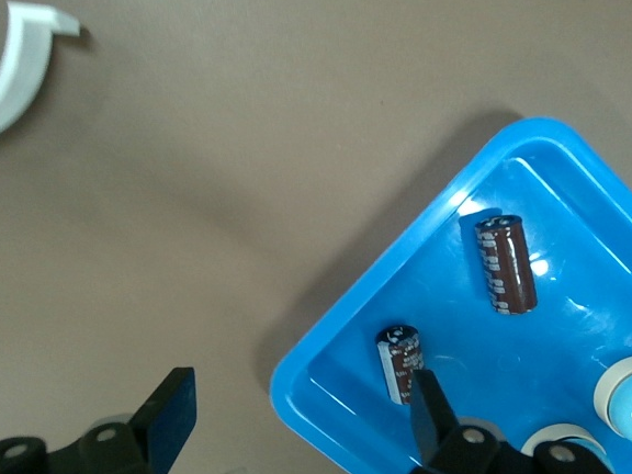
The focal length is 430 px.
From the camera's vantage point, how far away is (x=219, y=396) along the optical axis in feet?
1.043

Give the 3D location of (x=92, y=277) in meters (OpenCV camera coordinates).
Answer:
(-0.154, 0.028, 0.298)

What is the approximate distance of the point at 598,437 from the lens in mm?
327

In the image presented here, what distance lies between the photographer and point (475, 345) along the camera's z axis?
30.9 centimetres

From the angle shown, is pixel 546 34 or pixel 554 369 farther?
pixel 554 369

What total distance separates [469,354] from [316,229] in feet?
0.482

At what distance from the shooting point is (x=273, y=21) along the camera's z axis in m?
0.263

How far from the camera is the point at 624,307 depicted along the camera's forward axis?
30.4 cm

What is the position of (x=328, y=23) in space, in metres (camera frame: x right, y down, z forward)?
(0.008, -0.133, 0.263)

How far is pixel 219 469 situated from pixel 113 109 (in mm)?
274

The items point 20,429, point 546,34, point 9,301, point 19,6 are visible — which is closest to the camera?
point 19,6

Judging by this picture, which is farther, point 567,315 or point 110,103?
point 567,315

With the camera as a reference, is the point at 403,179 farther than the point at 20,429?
No

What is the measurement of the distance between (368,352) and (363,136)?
15.4cm

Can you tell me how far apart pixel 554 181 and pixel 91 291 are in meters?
0.326

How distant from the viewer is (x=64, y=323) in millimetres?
305

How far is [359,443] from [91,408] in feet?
0.655

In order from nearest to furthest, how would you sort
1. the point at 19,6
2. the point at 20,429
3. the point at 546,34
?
the point at 19,6 → the point at 546,34 → the point at 20,429

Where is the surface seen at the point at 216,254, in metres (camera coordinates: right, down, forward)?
(-0.068, 0.012, 0.295)

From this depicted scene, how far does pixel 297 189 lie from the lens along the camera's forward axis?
28.5 cm

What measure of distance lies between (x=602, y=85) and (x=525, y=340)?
0.603 feet

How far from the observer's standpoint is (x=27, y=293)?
0.300 metres

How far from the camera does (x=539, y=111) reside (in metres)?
0.275
